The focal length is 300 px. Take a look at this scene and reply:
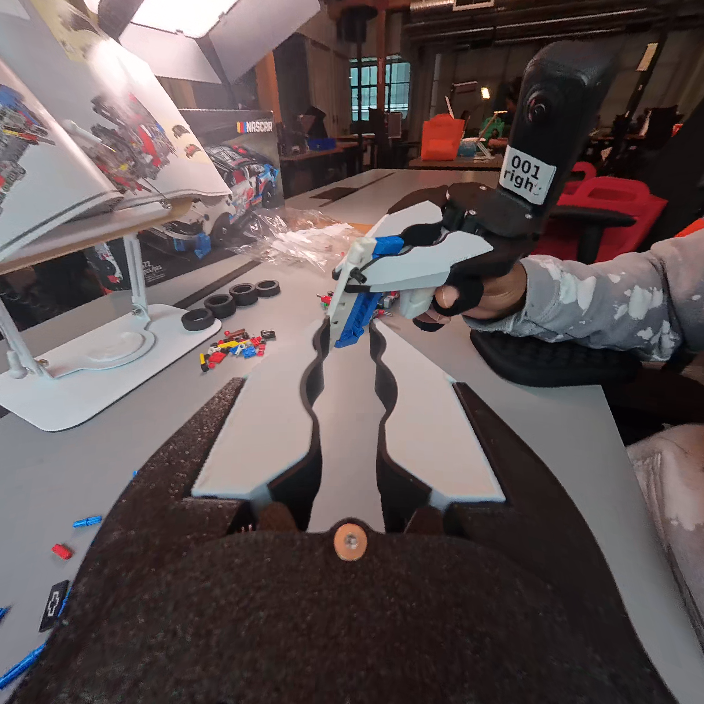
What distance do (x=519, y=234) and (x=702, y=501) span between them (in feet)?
0.71

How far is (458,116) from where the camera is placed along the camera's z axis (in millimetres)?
4647

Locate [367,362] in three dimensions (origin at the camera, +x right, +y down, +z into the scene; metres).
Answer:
(0.019, 0.013, 0.366)

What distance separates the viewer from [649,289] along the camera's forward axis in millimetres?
311

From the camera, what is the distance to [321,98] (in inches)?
181.54

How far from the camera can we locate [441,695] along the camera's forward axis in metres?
0.04

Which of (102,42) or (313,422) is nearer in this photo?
(313,422)

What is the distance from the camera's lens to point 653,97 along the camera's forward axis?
173.23 inches

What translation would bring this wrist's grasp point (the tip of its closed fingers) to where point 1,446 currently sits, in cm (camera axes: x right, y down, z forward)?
(-32.8, 10.3, 12.4)

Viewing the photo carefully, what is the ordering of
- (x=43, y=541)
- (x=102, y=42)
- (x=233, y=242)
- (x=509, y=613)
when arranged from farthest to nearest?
(x=233, y=242), (x=102, y=42), (x=43, y=541), (x=509, y=613)

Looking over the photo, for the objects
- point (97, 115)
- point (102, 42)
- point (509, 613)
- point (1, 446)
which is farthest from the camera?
point (102, 42)

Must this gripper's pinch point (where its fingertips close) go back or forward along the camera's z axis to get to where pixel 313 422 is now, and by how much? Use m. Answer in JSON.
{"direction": "back", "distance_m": 0.072}

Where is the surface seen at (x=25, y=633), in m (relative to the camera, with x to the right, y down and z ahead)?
(-0.191, 0.165, 0.173)

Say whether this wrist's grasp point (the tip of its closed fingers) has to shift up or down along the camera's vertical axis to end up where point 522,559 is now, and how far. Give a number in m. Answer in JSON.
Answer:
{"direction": "down", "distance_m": 0.052}

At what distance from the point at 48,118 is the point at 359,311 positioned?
0.31m

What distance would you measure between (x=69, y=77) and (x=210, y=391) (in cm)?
33.2

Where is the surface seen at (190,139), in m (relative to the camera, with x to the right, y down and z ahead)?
(-0.247, -0.325, 0.452)

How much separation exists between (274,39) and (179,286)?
470 mm

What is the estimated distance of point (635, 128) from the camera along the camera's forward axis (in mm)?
3640

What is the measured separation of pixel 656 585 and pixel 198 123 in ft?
2.61

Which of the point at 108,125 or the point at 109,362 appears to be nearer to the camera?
the point at 108,125

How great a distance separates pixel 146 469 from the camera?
0.226ft

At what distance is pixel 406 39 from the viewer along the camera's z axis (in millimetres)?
4979

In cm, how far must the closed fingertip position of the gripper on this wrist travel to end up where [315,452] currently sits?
8.9

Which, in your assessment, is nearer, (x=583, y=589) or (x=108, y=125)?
(x=583, y=589)

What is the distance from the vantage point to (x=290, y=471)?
68mm

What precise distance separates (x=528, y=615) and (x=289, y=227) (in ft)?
2.42
